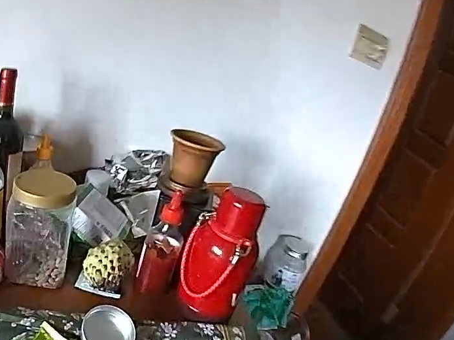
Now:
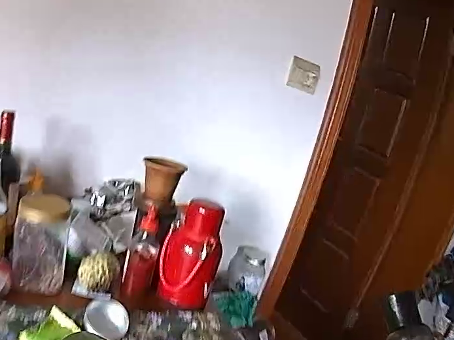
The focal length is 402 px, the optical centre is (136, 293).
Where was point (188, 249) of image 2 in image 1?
[217, 250]
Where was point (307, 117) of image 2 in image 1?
[371, 92]
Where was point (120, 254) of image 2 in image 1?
[137, 241]
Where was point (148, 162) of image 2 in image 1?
[177, 137]
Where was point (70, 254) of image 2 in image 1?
[77, 239]
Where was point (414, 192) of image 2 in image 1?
out of view
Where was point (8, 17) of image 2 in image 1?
out of view
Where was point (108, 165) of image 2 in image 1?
[137, 128]
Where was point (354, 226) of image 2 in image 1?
[405, 216]
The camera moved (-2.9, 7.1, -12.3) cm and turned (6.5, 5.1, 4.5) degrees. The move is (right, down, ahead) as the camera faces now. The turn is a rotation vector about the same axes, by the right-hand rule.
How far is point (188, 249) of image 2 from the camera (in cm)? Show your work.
Same point in image 1: (217, 250)
Lens distortion: small
Without the rotation = (217, 250) rotated by (-6.5, -5.1, -4.5) degrees = (178, 291)
Shift in y = 291 - 249 = 42 px
Pixels from centre = 291 - 293 = -2 px
Depth = (focal length · move down - pixels from centre · move ahead) / shift = (402 · 7.1 - (-2) · (-12.3)) / 42 = (2854.2 - 24.6) / 42 = 2829.6 / 42 = 67.4 cm
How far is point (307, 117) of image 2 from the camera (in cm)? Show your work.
Same point in image 1: (371, 92)
Lens distortion: too large to triangulate
Estimated depth ≈ 91.4 cm
